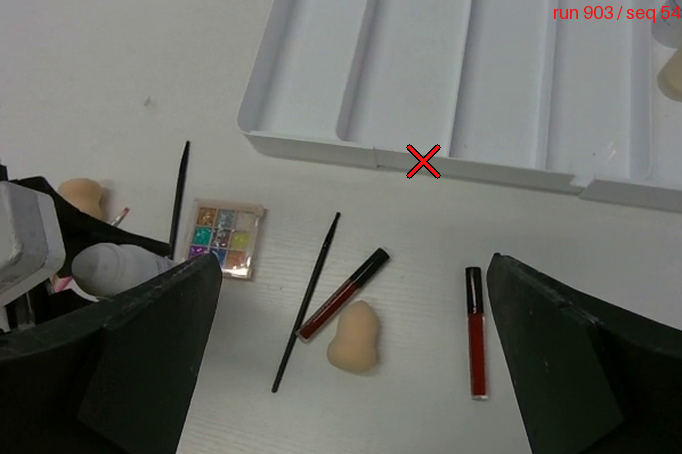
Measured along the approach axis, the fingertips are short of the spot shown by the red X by 201 mm.
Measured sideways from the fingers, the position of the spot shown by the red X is 62 mm right.
